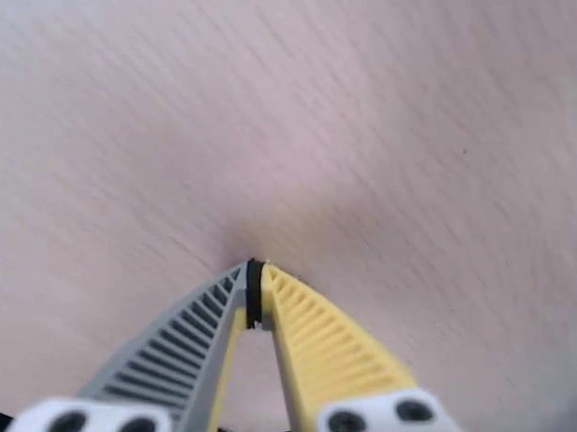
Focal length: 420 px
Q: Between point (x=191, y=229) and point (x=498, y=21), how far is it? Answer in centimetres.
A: 7.9 cm
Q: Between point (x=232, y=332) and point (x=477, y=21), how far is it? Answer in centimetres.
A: 8.3 cm
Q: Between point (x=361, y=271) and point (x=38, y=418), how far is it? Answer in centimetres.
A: 8.5 cm
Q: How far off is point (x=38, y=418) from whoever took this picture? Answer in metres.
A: Close to 0.069 m.
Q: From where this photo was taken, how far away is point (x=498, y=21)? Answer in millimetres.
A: Approximately 78 mm.
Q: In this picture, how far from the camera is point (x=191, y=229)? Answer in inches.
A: Around 4.2 in.
